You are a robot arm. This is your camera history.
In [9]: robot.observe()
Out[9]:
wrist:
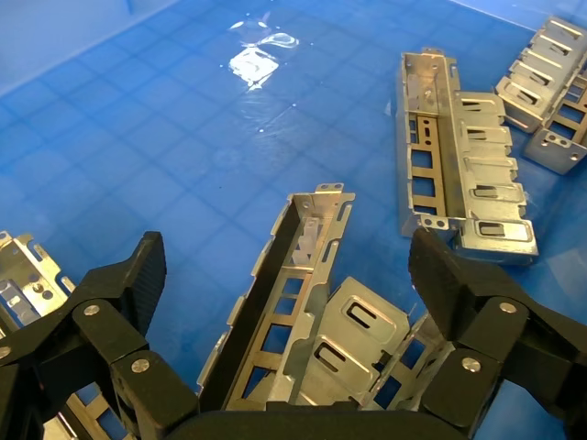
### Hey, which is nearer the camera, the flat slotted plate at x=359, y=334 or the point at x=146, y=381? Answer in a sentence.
Weighing the flat slotted plate at x=359, y=334 against the point at x=146, y=381 for camera distance, the nearer is the point at x=146, y=381.

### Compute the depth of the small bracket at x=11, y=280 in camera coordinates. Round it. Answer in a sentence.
The distance from the camera to the small bracket at x=11, y=280 is 17 centimeters.

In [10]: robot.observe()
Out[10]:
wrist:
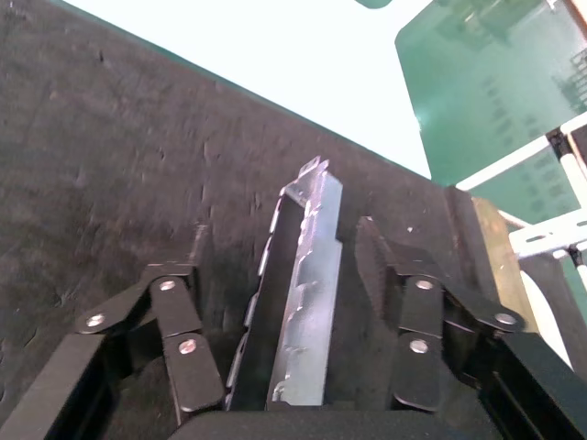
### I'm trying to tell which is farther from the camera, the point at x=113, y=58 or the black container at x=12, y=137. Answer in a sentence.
Of the two, the point at x=113, y=58 and the black container at x=12, y=137, the farther is the point at x=113, y=58.

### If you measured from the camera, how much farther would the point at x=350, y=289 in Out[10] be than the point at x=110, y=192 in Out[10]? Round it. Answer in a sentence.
From the camera, the point at x=350, y=289 in Out[10] is more distant than the point at x=110, y=192 in Out[10] by 6 centimeters.

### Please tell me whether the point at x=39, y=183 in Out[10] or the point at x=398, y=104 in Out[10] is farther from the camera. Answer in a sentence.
As for the point at x=39, y=183 in Out[10] and the point at x=398, y=104 in Out[10], the farther away is the point at x=398, y=104 in Out[10].

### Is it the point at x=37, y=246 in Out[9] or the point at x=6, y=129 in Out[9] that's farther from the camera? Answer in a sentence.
Between the point at x=6, y=129 in Out[9] and the point at x=37, y=246 in Out[9], the one that lies farther from the camera is the point at x=6, y=129 in Out[9].

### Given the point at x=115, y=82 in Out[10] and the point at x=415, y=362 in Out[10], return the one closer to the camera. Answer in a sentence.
From the camera's viewpoint, the closer of the point at x=115, y=82 in Out[10] and the point at x=415, y=362 in Out[10] is the point at x=415, y=362 in Out[10].

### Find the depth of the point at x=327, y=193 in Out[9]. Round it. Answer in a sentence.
As far as I can tell, the point at x=327, y=193 in Out[9] is 20 centimeters from the camera.

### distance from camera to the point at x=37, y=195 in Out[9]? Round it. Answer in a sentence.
Looking through the camera, the point at x=37, y=195 in Out[9] is about 21 centimeters away.

